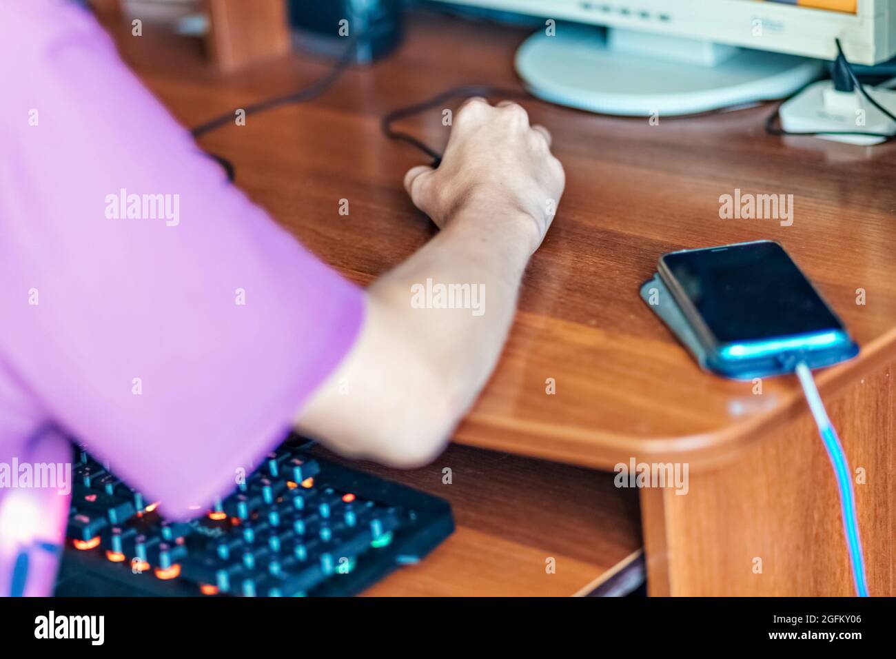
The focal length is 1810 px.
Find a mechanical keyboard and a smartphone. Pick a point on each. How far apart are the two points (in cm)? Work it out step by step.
Mechanical keyboard: at (249, 533), depth ≈ 121.5 cm
Smartphone: at (755, 310), depth ≈ 117.0 cm
Offset in the image plane ≈ 36.3 cm
Depth offset = 121.5 - 117.0 = 4.5 cm
Distance = √(offset in the image plane² + depth offset²) = √(36.3² + 4.5²) = 36.6 cm
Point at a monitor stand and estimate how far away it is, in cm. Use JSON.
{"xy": [653, 72], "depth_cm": 167.5}
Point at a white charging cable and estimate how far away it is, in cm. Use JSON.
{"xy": [839, 474], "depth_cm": 114.8}
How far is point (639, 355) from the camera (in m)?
1.186
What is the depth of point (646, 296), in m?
1.254
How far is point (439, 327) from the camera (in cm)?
113.2
